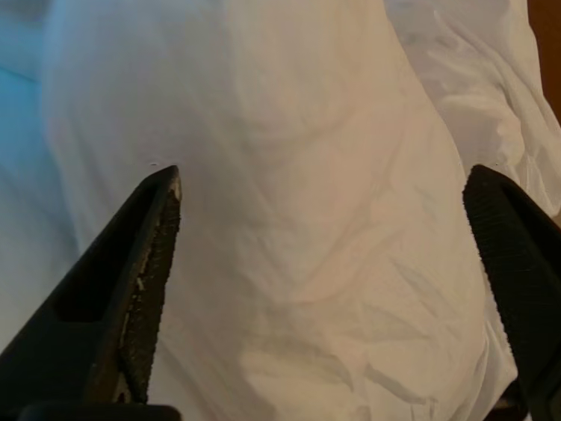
What depth does the camera see the spot at pixel 0,206 at, in centimeters? No need to be exact. Don't use digits.
=> twenty-one centimetres
I'd like the distance from the camera to the spot at pixel 383,266. In centimeters, please. No need to be exact. Don't use digits.
=> thirty-one centimetres
What's the distance from my viewpoint to the spot at pixel 425,226, in centimeters? No need to be exact. Don't use digits.
=> thirty-six centimetres
Are the camera and the spot at pixel 471,317 separated by more than 96 centimetres? True or false?
=> false
I'd like to know which is nearer the camera: the spot at pixel 436,21 or the spot at pixel 279,354.
=> the spot at pixel 279,354
If I'm looking through this camera, how far away is the spot at pixel 279,405, in centimeters? No need to be exact. Don't use digits.
=> twenty-three centimetres
